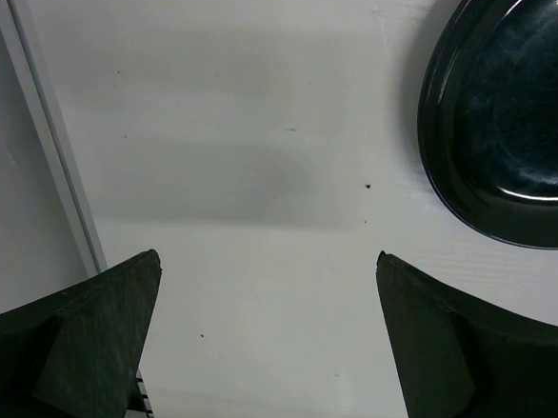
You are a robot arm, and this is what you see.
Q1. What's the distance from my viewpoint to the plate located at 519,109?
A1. ~167 millimetres.

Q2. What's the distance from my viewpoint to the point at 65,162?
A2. ~225 millimetres.

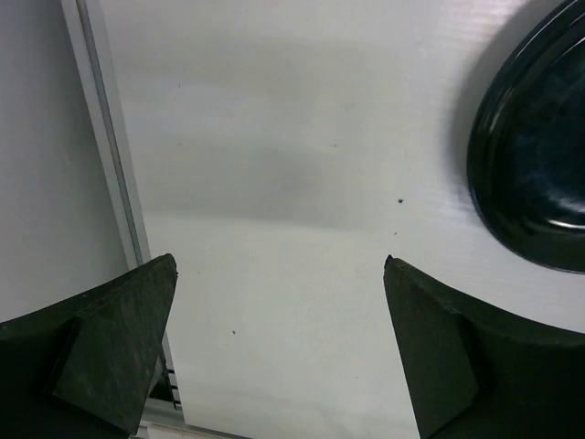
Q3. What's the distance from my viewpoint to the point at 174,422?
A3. ~398 millimetres.

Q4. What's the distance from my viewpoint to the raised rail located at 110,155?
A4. ~237 millimetres.

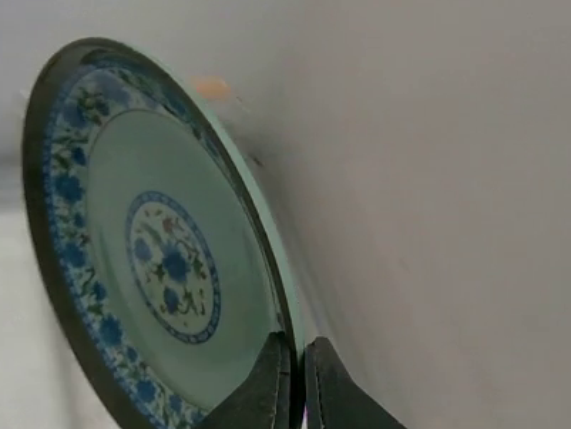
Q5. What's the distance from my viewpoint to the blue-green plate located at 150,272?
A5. ~193 millimetres.

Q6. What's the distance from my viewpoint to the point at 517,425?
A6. ~359 millimetres.

